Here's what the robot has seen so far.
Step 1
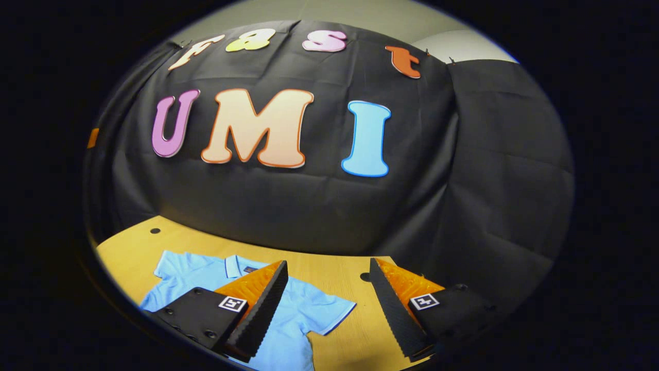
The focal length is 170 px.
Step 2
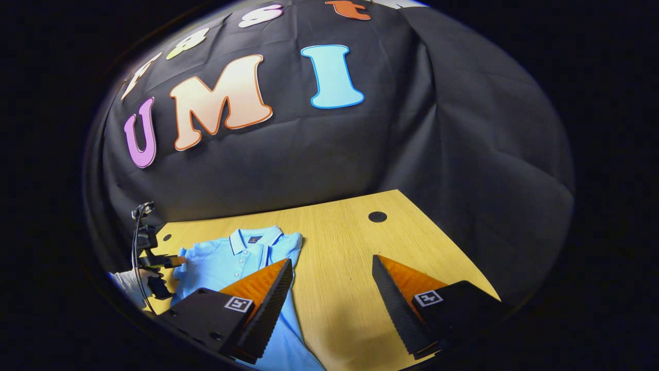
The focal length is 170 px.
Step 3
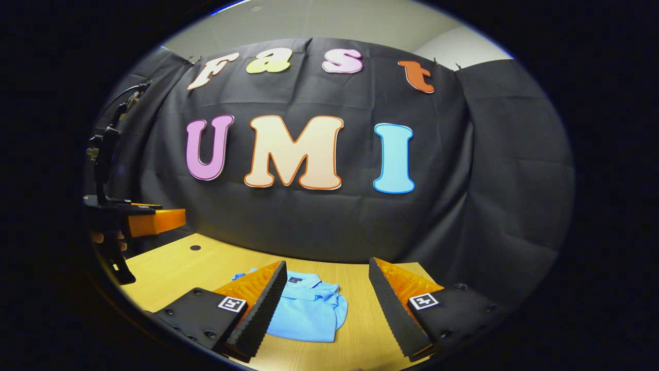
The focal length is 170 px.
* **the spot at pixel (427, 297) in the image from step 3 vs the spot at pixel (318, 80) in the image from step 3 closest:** The spot at pixel (427, 297) in the image from step 3
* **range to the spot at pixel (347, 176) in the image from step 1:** 539 mm
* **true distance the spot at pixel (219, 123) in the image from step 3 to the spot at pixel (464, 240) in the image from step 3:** 1269 mm
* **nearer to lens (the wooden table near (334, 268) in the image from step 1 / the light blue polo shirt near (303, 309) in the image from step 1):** The light blue polo shirt
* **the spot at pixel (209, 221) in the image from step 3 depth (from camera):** 545 mm
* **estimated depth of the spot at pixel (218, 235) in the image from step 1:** 513 mm
